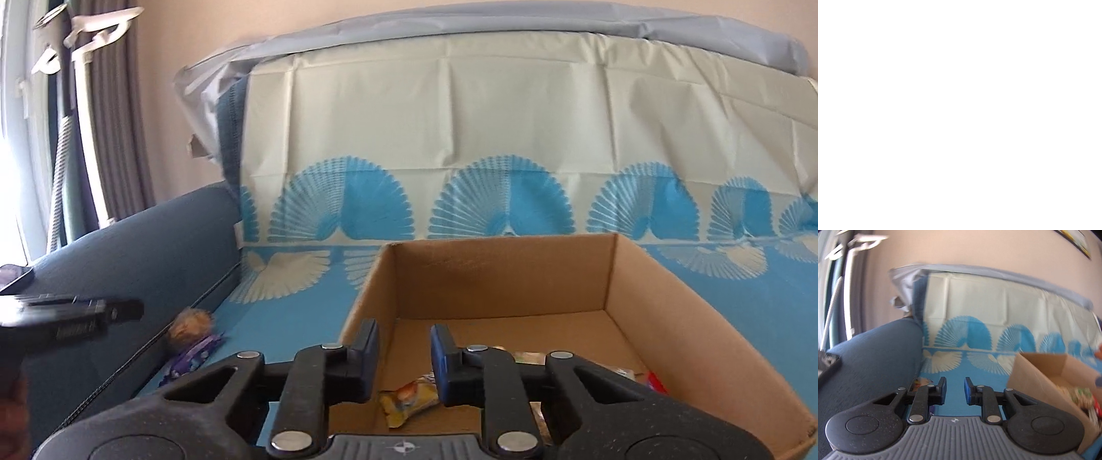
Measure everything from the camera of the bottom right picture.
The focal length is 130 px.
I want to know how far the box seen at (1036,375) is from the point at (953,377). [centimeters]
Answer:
27.9cm.
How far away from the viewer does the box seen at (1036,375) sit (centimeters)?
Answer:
27.0cm.
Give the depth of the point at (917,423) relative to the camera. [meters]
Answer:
0.056m.
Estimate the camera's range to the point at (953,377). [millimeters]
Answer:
457mm.
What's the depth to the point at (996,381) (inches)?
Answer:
17.9in.
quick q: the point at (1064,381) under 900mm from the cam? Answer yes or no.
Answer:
Yes.
